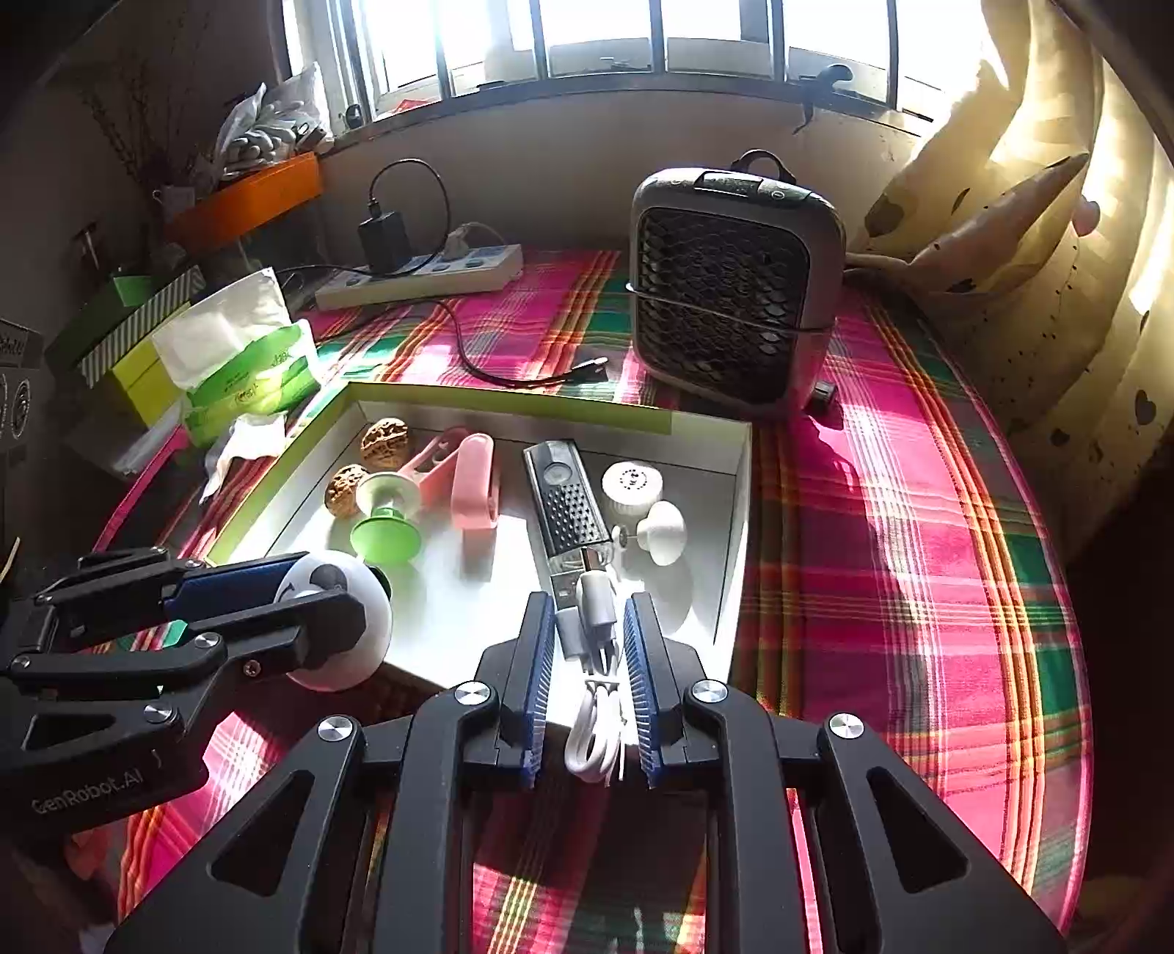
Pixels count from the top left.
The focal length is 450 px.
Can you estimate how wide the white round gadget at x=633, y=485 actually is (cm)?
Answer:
2.6 cm
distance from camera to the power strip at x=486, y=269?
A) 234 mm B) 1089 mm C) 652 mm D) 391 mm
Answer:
D) 391 mm
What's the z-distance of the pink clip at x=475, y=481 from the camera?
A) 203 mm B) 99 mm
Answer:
A) 203 mm
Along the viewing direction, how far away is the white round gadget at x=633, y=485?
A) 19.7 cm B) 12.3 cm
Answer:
A) 19.7 cm
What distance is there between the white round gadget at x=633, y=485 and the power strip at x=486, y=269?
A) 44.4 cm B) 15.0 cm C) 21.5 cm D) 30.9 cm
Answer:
D) 30.9 cm
